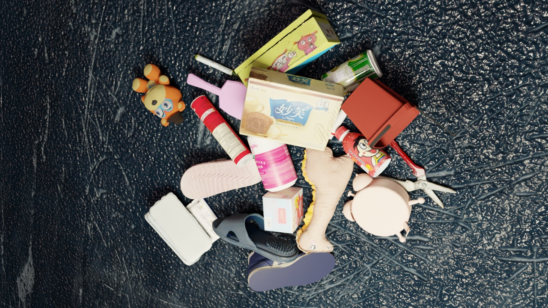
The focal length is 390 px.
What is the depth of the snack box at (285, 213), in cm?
101.0
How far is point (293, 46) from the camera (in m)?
0.855
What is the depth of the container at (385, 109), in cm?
82.3
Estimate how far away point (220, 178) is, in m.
1.048
